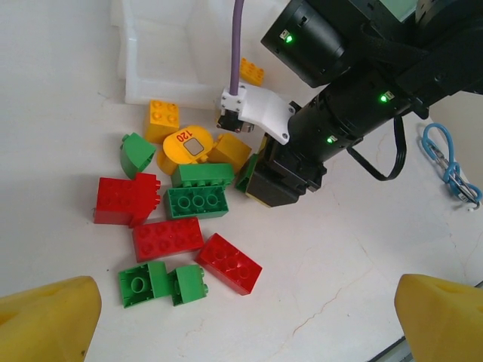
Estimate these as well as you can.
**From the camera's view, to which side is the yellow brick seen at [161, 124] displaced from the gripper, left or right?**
left

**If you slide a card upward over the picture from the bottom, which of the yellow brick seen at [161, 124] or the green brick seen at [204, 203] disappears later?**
the yellow brick

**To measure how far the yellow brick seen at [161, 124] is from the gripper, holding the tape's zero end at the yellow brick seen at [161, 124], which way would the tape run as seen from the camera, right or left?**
right

